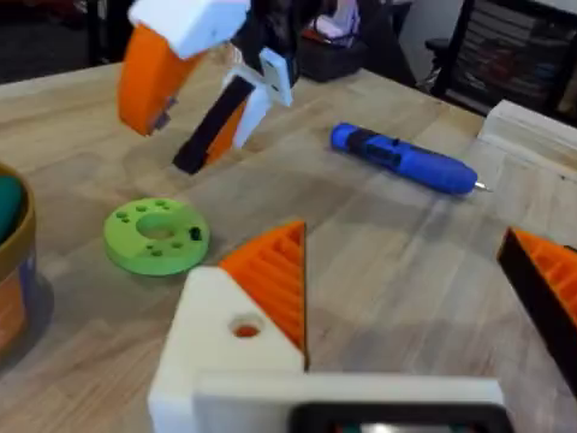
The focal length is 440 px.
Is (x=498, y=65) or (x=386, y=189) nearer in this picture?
(x=386, y=189)

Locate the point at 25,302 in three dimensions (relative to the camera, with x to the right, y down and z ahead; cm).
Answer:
(-16.8, 5.5, 28.5)

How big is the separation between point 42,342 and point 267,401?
28.6cm

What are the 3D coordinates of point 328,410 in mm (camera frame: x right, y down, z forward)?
(8, 37, 83)

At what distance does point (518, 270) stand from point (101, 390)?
267 mm

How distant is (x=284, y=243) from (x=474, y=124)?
2.688ft

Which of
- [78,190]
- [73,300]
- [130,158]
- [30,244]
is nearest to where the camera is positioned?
[30,244]

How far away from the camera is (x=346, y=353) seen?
0.356 metres

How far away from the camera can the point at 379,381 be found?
0.289 ft

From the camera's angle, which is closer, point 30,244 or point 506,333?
point 30,244

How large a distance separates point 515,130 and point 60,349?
0.770 meters

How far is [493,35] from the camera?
163.2 cm

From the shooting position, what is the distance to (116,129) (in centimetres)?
56.8

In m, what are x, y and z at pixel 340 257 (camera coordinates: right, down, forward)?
(0.054, 0.043, 0.451)

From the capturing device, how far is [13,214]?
0.282 m

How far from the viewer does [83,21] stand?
10.614 ft

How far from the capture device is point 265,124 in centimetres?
66.6

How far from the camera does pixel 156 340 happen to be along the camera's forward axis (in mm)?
331

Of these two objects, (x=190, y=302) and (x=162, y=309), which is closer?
(x=190, y=302)

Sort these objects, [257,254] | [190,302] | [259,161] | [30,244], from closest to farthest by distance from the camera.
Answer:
[190,302]
[257,254]
[30,244]
[259,161]

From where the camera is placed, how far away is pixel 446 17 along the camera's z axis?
8.035ft

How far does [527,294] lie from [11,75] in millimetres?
2855

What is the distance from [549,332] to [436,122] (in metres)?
0.756
